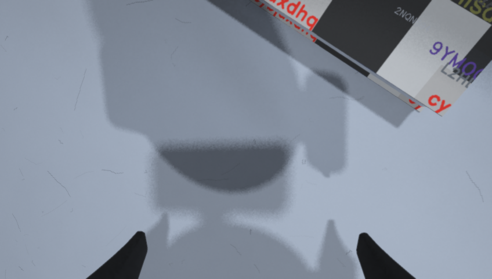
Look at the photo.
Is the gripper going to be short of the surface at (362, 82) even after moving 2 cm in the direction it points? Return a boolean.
true
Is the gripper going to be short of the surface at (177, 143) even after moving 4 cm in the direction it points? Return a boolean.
true
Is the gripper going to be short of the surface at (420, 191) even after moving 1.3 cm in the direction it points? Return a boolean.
true
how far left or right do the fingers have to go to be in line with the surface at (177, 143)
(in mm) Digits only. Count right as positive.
-39
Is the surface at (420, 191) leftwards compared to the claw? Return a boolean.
false
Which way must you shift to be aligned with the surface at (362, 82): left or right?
right
